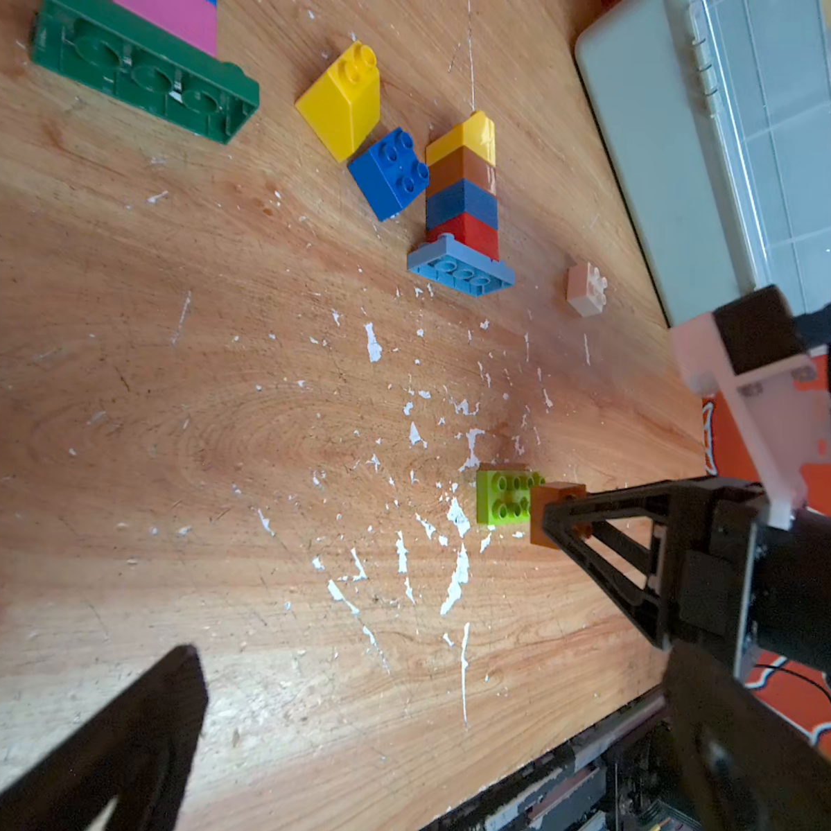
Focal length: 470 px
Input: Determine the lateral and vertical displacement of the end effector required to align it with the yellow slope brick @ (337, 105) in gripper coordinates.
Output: left 0.043 m and up 0.106 m
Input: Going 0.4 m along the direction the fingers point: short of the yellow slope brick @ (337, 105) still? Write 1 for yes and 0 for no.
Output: 0
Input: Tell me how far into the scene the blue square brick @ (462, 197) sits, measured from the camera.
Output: 0.266 m
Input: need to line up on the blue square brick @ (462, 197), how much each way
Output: right 0.019 m and up 0.065 m
